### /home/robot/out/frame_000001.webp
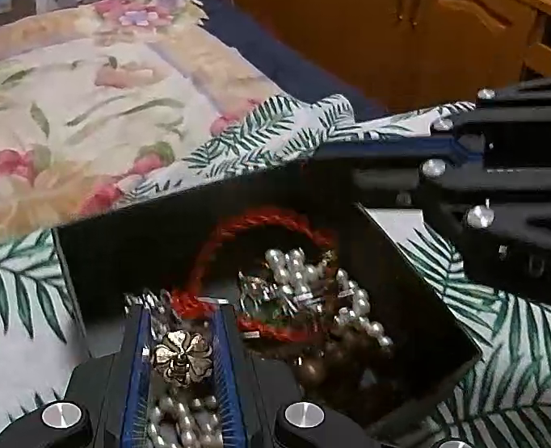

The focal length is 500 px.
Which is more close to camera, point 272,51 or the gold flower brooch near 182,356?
gold flower brooch near 182,356
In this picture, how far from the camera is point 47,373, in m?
0.200
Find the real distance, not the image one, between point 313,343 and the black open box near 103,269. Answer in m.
0.095
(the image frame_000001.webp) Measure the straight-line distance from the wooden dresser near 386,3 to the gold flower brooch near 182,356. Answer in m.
1.455
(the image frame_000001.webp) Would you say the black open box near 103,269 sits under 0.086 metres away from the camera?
No
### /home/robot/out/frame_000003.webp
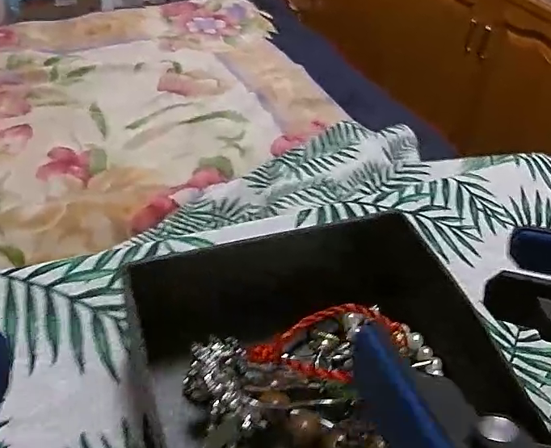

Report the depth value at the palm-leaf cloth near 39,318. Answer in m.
0.217
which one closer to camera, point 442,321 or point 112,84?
point 442,321
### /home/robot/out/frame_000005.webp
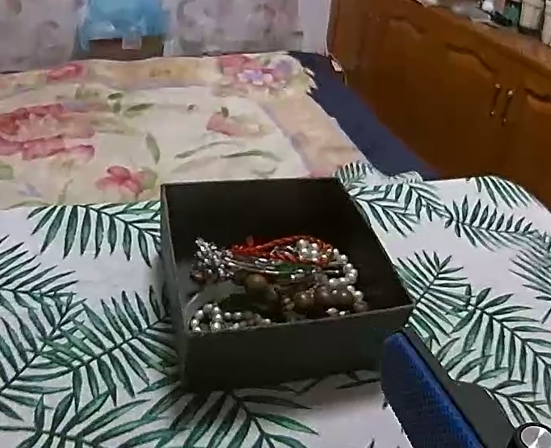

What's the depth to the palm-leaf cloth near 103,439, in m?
0.232
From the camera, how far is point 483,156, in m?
1.536
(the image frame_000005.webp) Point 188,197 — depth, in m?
0.327
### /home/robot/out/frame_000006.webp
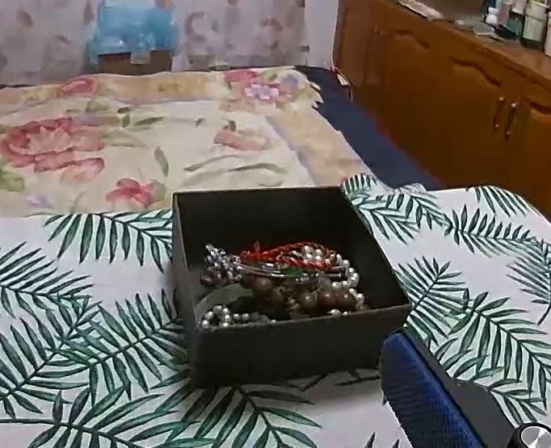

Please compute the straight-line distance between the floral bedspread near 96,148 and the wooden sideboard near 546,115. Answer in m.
1.242
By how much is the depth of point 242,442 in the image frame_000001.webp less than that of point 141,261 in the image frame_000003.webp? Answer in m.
0.101
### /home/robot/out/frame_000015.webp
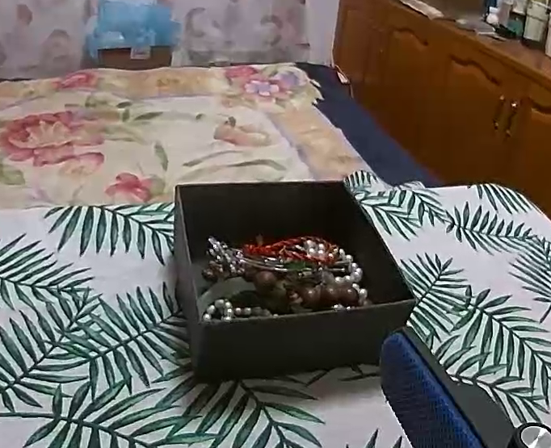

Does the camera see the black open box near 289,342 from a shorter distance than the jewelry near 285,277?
Yes
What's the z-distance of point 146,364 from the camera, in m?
0.283
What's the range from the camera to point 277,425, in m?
0.265
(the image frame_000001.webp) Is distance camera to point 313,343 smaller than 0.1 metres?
No
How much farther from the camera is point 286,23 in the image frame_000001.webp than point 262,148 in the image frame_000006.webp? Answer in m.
0.647
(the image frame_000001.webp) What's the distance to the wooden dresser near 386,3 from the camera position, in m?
1.394
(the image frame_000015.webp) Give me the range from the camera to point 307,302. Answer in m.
0.305
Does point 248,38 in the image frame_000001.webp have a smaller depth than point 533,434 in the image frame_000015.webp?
No
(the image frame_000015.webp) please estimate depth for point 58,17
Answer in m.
1.805
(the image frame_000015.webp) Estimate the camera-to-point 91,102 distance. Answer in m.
1.227
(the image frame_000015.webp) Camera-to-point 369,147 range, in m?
1.230
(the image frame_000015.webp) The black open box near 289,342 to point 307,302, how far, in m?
0.040
